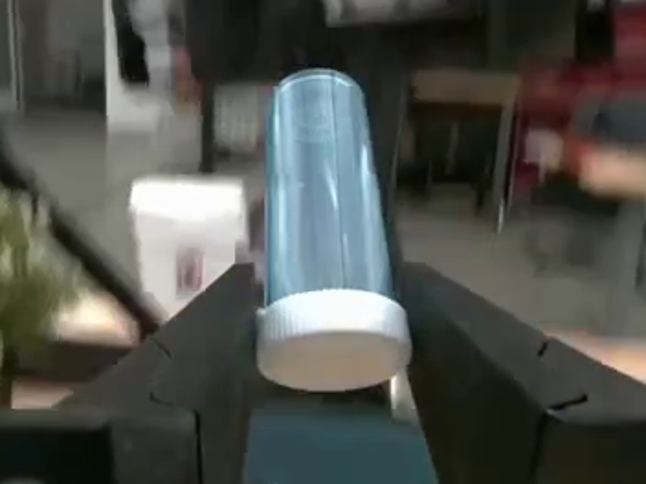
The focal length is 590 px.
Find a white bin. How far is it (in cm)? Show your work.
Pixel: (188, 209)
Edge pixels: (136, 247), (245, 247)
Size in the image = 245 - 136 = 109 px
Actual size ≈ 40.5 cm
Depth = focal length * actual size / size in the image = 590 * 40.5 / 109 = 219.2 cm
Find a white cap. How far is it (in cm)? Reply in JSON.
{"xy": [331, 330], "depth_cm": 8.7}
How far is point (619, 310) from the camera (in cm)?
254.3
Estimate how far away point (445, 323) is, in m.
0.082
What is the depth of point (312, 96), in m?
0.122
